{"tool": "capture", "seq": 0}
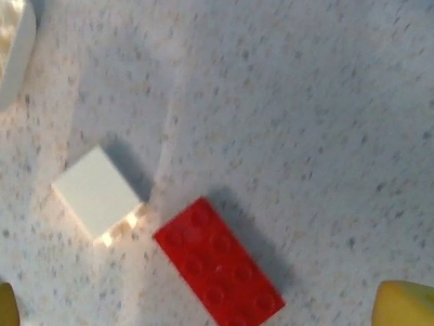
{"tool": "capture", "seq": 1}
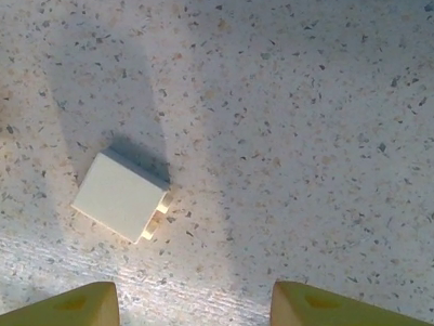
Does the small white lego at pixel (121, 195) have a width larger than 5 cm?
No

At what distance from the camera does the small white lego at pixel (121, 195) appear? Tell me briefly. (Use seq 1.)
The distance from the camera to the small white lego at pixel (121, 195) is 20.5 cm.

